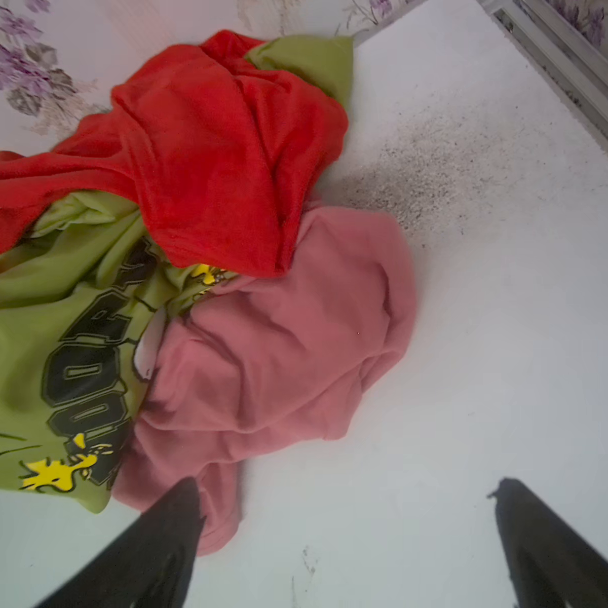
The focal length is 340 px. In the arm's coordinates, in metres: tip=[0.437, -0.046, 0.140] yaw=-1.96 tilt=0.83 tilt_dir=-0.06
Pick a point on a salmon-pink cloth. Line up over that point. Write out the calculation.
Salmon-pink cloth: pixel (275, 353)
Spot straight below the gripper: (412, 450)
Gap right in the picture ~ -0.084 m
Gap up in the picture ~ 0.057 m
Picture right, in the arm's axes = (cos(yaw), sin(yaw)) = (cos(-1.96), sin(-1.96)) = (-0.379, -0.925)
Picture up, in the arm's axes = (-sin(yaw), cos(yaw)) = (0.925, -0.379)
Move = gap right * picture right + gap up * picture up = -0.084 * (-0.379, -0.925) + 0.057 * (0.925, -0.379) = (0.085, 0.056) m
New position = tip + move = (0.437, -0.046) + (0.085, 0.056) = (0.522, 0.010) m
Length of the move = sqrt(0.085**2 + 0.056**2) = 0.102 m
Lined up before the move (within 0.02 m)? 0.102 >= 0.02, so no
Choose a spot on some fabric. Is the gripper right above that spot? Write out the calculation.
Fabric: pixel (26, 362)
Spot straight below the gripper: (412, 450)
Gap right in the picture ~ -0.183 m
Gap up in the picture ~ 0.045 m
Picture right, in the arm's axes = (cos(yaw), sin(yaw)) = (cos(-1.96), sin(-1.96)) = (-0.379, -0.925)
Picture up, in the arm's axes = (-sin(yaw), cos(yaw)) = (0.925, -0.379)
Move = gap right * picture right + gap up * picture up = -0.183 * (-0.379, -0.925) + 0.045 * (0.925, -0.379) = (0.111, 0.152) m
New position = tip + move = (0.437, -0.046) + (0.111, 0.152) = (0.548, 0.106) m
Length of the move = sqrt(0.111**2 + 0.152**2) = 0.188 m
Lined up (within 0.02 m)? 0.188 >= 0.02, so no
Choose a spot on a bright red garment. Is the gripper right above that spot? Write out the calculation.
Bright red garment: pixel (215, 142)
Spot straight below the gripper: (412, 450)
Gap right in the picture ~ -0.108 m
Gap up in the picture ~ 0.184 m
Picture right, in the arm's axes = (cos(yaw), sin(yaw)) = (cos(-1.96), sin(-1.96)) = (-0.379, -0.925)
Picture up, in the arm's axes = (-sin(yaw), cos(yaw)) = (0.925, -0.379)
Move = gap right * picture right + gap up * picture up = -0.108 * (-0.379, -0.925) + 0.184 * (0.925, -0.379) = (0.211, 0.030) m
New position = tip + move = (0.437, -0.046) + (0.211, 0.030) = (0.648, -0.016) m
Length of the move = sqrt(0.211**2 + 0.030**2) = 0.213 m
Lined up (within 0.02 m)? 0.213 >= 0.02, so no
